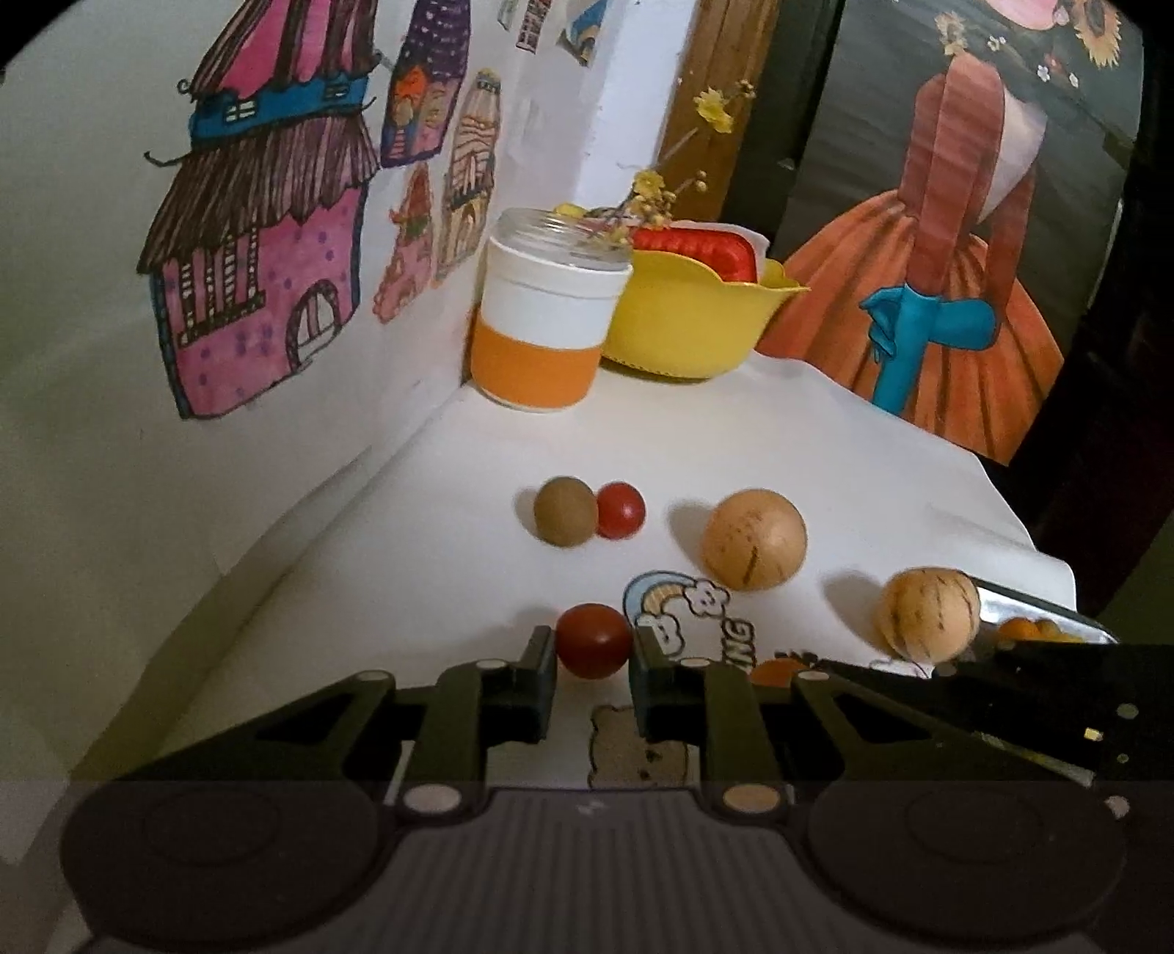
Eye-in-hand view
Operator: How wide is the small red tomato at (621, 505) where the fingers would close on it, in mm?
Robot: It measures about 20 mm.
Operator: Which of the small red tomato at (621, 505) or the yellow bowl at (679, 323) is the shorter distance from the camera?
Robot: The nearer one is the small red tomato.
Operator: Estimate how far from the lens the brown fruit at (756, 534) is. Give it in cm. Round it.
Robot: 22 cm, roughly.
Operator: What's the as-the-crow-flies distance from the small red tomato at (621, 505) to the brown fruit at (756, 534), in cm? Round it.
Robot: Roughly 6 cm.
